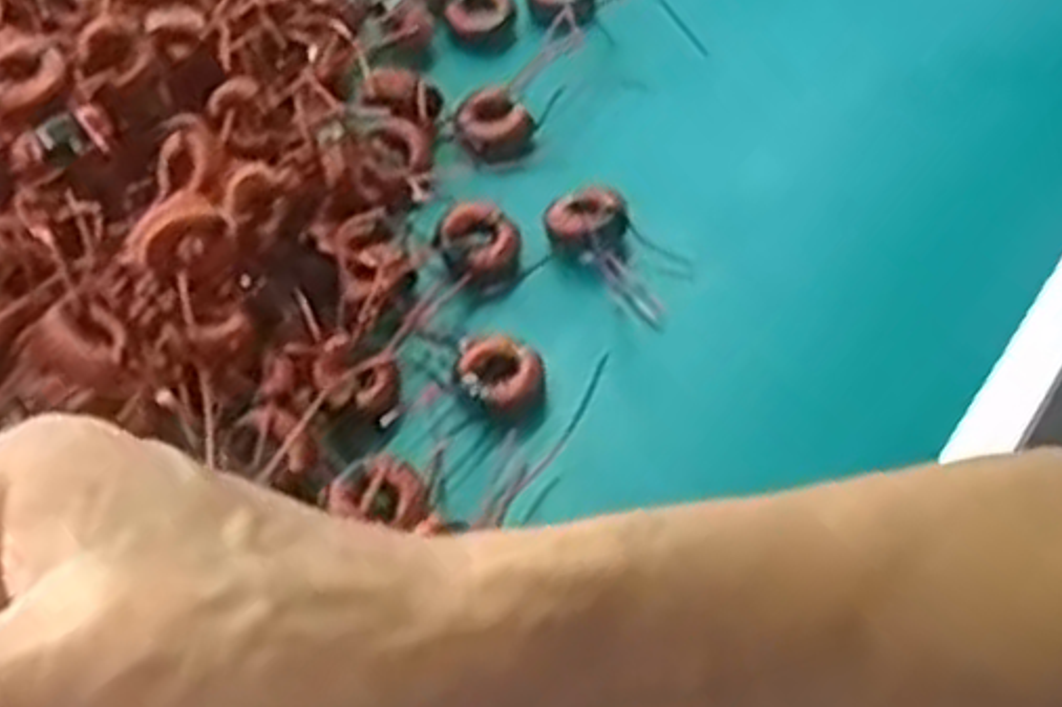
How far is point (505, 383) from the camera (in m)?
0.424
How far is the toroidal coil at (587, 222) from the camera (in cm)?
47.1
